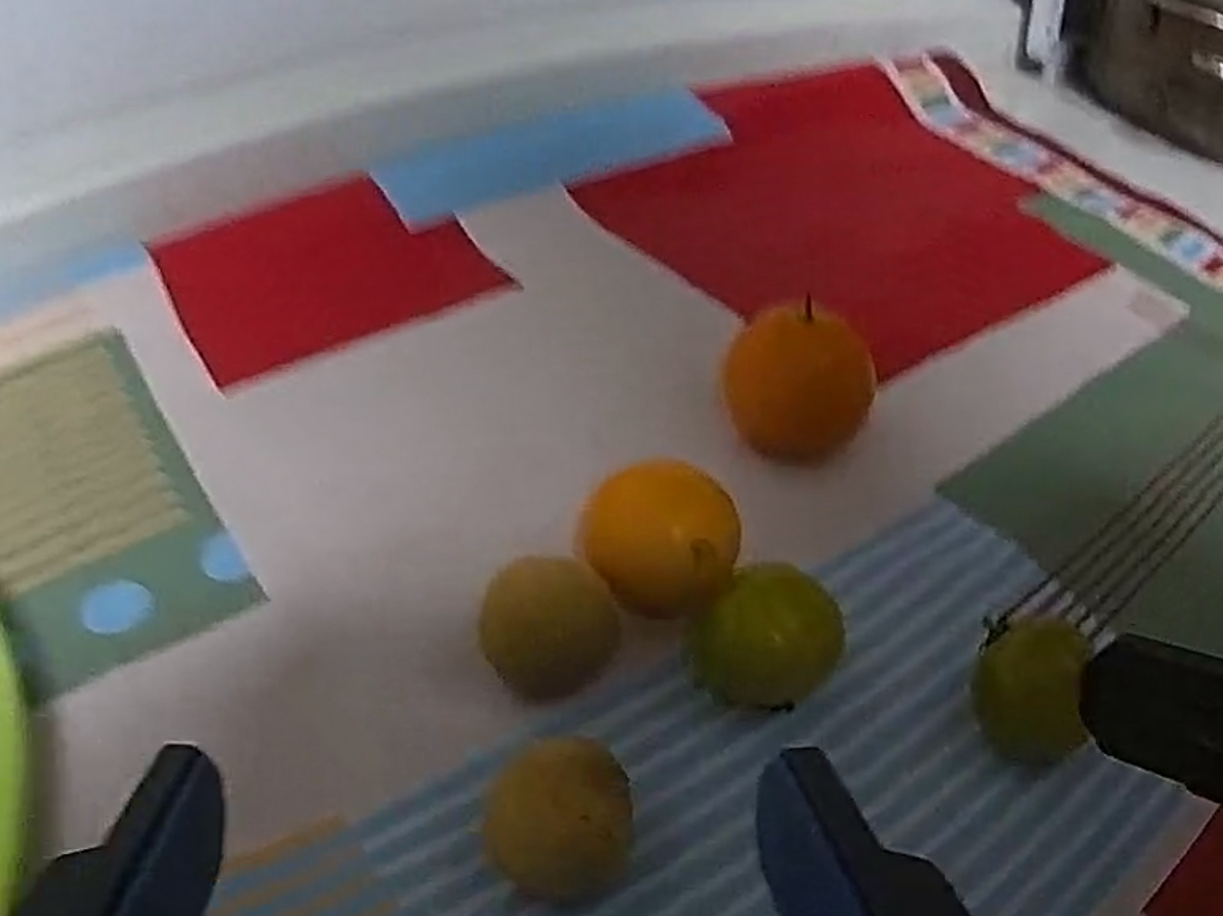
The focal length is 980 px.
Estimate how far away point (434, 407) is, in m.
0.269
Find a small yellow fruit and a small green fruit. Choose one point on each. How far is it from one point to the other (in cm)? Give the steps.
Small yellow fruit: at (558, 810), depth ≈ 14.9 cm
Small green fruit: at (769, 638), depth ≈ 17.8 cm
Difference in the image plane ≈ 4.8 cm
Depth difference = 17.8 - 14.9 = 2.9 cm
Straight-line distance = sqrt(difference in the image plane^2 + depth difference^2) = sqrt(4.8^2 + 2.9^2) = 5.6 cm
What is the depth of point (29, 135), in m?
0.294
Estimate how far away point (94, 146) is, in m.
0.308
